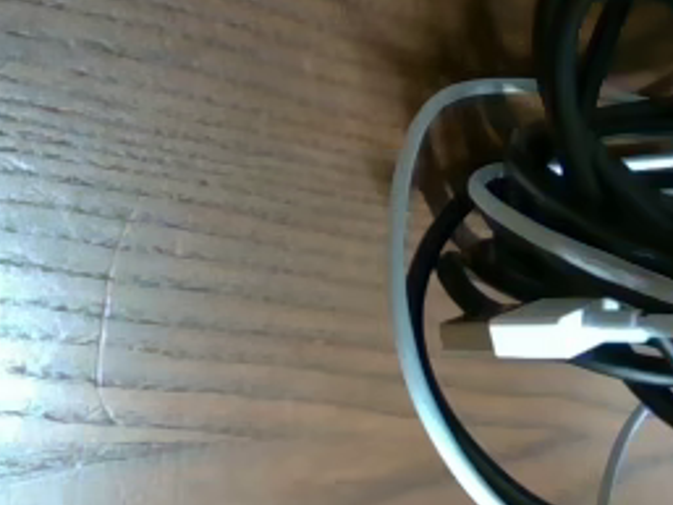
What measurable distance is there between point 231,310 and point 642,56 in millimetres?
104

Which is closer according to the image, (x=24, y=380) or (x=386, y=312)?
(x=24, y=380)

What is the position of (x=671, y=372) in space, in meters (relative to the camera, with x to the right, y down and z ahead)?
(0.053, 0.019, 0.134)

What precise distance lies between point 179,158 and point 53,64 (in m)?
0.028

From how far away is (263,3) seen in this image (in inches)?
5.68

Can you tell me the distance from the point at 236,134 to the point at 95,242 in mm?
32

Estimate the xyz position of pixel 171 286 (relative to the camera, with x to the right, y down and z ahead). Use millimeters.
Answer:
(-32, 7, 166)

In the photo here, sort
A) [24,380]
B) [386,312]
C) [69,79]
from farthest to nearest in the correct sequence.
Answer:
[386,312] > [24,380] > [69,79]

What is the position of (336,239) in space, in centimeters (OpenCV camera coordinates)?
(0.0, -0.3, 17.6)

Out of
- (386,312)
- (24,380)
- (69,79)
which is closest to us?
(69,79)

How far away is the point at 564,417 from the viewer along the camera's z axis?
241 millimetres

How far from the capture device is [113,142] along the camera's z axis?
0.147 meters

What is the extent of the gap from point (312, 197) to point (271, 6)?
0.040 meters

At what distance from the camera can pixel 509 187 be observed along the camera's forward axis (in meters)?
0.142

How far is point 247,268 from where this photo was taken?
0.171 m

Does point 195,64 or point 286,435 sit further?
point 286,435

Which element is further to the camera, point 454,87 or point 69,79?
point 454,87

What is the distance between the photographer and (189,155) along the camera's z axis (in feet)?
0.504

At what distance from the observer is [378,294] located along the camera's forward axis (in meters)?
0.189

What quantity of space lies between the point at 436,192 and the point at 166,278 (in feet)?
0.192

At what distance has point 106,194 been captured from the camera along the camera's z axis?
15.1cm

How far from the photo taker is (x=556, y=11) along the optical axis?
0.488ft

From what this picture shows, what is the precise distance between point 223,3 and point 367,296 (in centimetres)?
7.4
